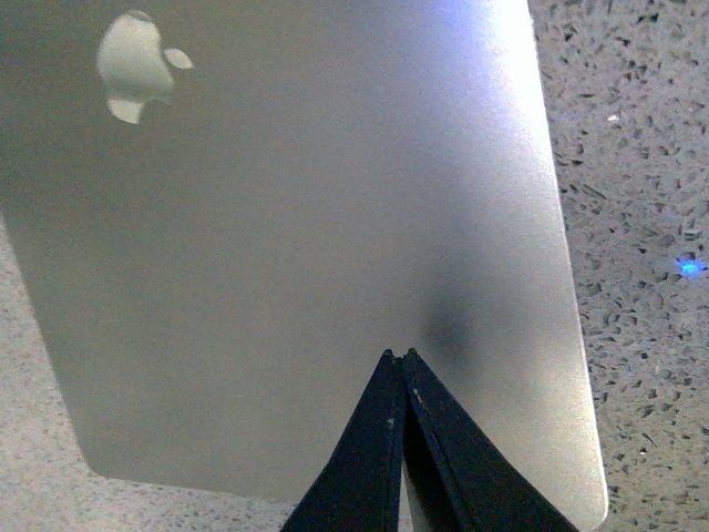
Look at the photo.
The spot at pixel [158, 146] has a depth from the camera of 13.9 cm.
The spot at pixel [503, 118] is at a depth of 9.5 cm.
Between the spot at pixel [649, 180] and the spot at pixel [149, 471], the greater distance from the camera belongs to the spot at pixel [149, 471].
